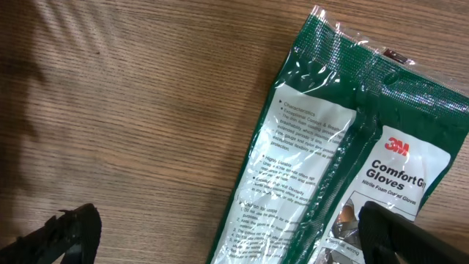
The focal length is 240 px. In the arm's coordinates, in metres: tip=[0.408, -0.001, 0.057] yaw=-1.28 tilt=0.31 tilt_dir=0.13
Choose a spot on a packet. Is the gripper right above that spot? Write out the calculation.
Packet: at (390, 171)
Spot straight below the gripper: (228, 166)
Gap right in the picture: about 0.106 m
Gap up in the picture: about 0.001 m
Picture right, in the arm's axes = (cos(yaw), sin(yaw)) = (cos(-1.28), sin(-1.28)) = (0.287, -0.958)
Picture up, in the arm's axes = (-sin(yaw), cos(yaw)) = (0.958, 0.287)
Move = gap right * picture right + gap up * picture up = 0.106 * (0.287, -0.958) + 0.001 * (0.958, 0.287) = (0.031, -0.101) m
Goal = tip + move = (0.408, -0.001) + (0.031, -0.101) = (0.439, -0.102) m
Distance to move = sqrt(0.031^2 + (-0.101)^2) = 0.106 m
Lined up (within 0.02 m)? 0.106 >= 0.02, so no
